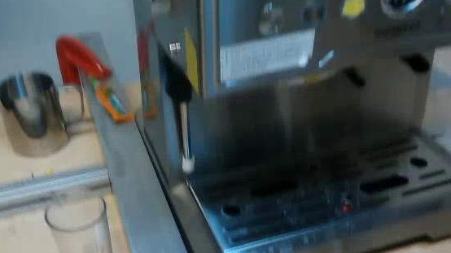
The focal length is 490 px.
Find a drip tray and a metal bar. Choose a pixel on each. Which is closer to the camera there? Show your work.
Drip tray: at (347, 204), depth ≈ 50.6 cm
Metal bar: at (26, 195), depth ≈ 58.1 cm
Compare the depths: 50.6 < 58.1
Closer: drip tray
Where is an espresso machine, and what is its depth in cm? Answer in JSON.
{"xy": [294, 159], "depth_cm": 56.4}
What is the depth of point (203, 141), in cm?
51.3
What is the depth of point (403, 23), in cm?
35.7
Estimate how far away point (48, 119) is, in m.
0.656
